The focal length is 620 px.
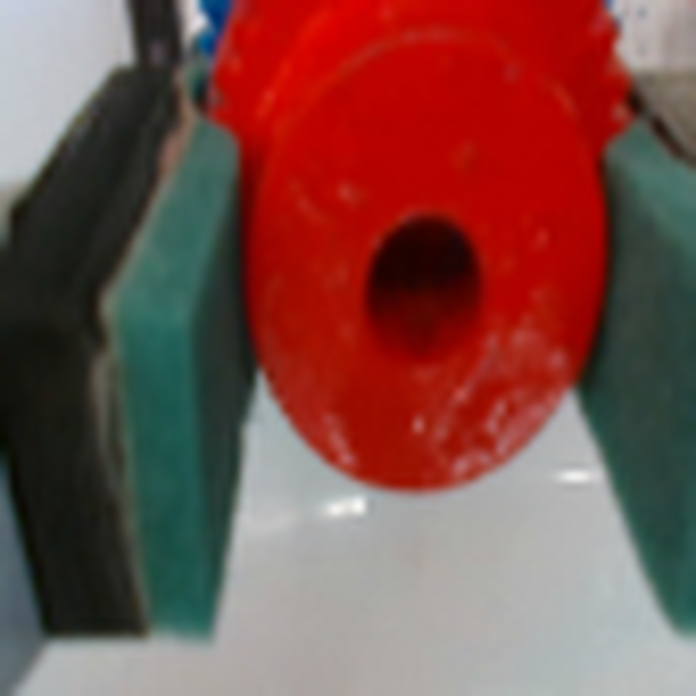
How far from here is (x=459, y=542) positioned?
0.985ft

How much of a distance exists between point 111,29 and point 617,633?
1.335 ft

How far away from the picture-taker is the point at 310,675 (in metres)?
0.33

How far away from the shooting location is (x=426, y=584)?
309mm

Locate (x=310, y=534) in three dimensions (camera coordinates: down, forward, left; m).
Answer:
(0.092, 0.301, 0.020)

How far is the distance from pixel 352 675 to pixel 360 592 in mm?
61

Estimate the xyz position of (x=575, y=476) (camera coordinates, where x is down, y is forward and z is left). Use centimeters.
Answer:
(6.3, 29.4, -11.2)

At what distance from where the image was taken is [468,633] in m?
0.32

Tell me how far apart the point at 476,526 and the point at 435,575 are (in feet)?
0.12

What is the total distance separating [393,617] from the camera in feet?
1.04

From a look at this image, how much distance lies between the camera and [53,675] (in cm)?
33.5

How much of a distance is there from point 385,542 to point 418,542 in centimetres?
1.7

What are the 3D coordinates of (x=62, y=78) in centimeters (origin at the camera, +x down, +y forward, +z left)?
(-12.4, 25.4, 13.2)

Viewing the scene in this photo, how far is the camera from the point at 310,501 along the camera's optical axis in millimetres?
296

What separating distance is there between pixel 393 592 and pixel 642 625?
0.15 m

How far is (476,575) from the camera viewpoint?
306 millimetres

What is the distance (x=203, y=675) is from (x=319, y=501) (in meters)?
0.14

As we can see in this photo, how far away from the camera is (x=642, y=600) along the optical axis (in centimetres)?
31.2
